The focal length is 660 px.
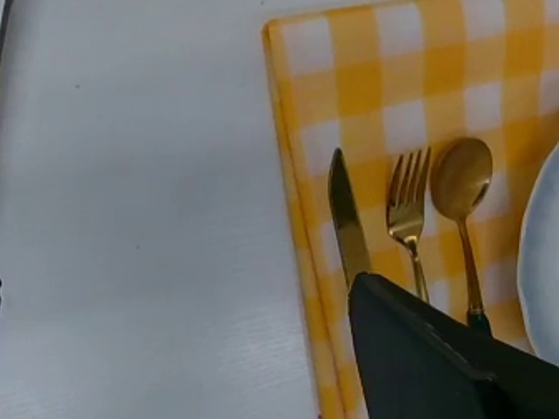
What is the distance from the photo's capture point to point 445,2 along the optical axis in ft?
1.159

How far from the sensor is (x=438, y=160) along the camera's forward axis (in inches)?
14.56

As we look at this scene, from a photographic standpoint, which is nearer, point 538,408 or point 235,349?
point 538,408

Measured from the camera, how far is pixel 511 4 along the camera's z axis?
1.203ft

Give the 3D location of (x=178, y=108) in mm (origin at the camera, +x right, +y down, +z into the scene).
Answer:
(-50, -50, 319)

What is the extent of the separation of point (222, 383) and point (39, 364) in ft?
0.313

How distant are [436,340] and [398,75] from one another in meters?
0.265

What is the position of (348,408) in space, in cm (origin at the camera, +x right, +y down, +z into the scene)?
(3.7, 10.9, 36.7)

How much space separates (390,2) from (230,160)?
116mm

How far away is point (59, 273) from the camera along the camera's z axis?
305 millimetres

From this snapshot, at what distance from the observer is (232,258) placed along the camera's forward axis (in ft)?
1.111

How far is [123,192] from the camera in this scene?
313mm

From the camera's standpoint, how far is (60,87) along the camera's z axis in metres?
0.296

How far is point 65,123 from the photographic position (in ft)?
0.982

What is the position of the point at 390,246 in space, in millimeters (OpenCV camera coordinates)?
(59, 20, 368)

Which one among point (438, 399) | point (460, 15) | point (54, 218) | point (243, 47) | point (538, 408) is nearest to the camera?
point (538, 408)

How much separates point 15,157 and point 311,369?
193 millimetres

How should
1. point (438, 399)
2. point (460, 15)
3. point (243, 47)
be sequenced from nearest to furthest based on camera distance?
point (438, 399) < point (243, 47) < point (460, 15)

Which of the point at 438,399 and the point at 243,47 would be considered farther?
the point at 243,47

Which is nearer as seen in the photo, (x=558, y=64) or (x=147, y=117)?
(x=147, y=117)

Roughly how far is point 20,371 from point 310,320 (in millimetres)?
152

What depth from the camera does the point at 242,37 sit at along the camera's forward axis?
327 millimetres

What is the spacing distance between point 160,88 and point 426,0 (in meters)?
0.147
